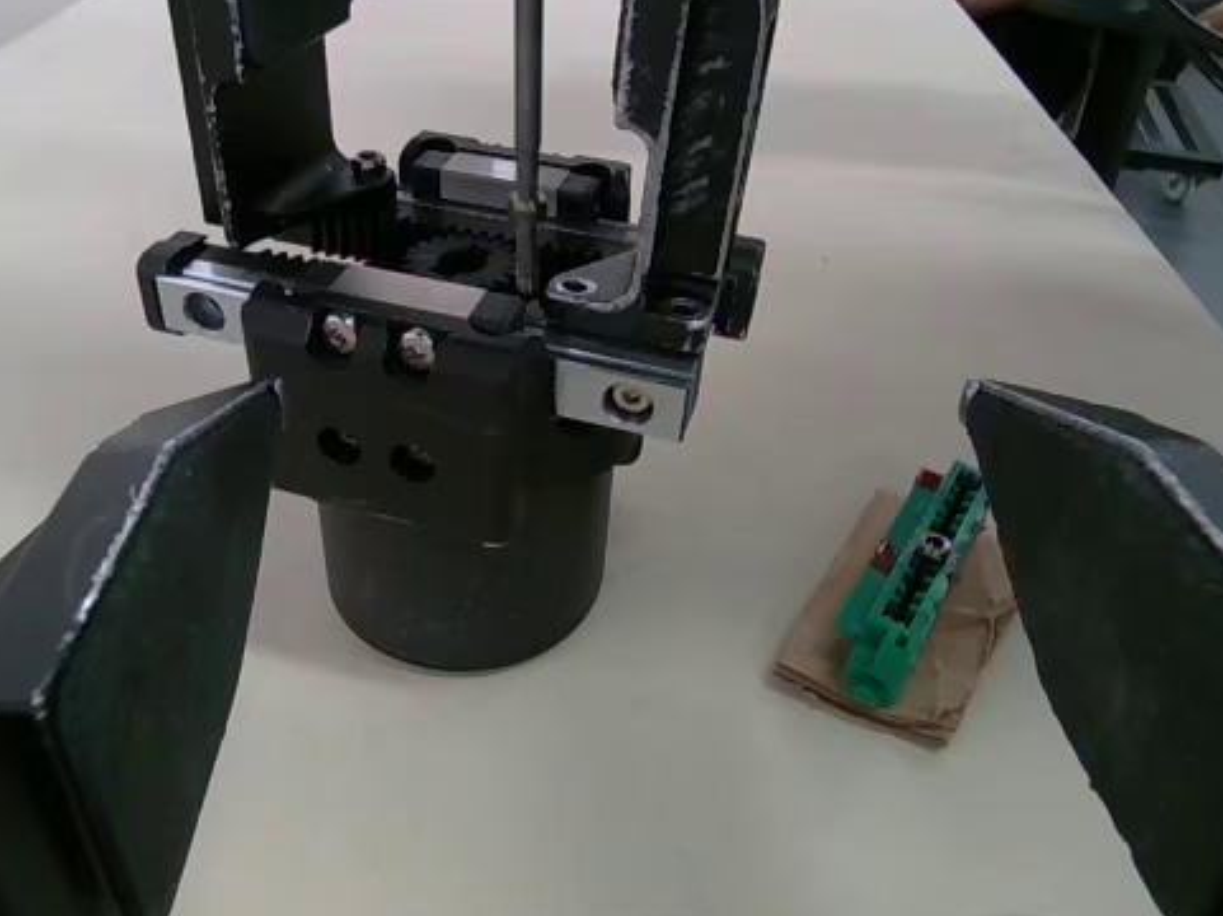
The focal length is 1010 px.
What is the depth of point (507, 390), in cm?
11.4
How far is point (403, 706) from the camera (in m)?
0.149
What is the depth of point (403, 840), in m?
0.131
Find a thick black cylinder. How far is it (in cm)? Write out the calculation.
Location: (438, 601)
Endpoints: (334, 595), (604, 563)
Size in pixels = √((604 - 334)² + (595 - 563)²) = 272 px
Physical size ≈ 4.3 cm
Depth = focal length · physical size / size in pixels = 1010 · 4.3 / 272 = 16.0 cm
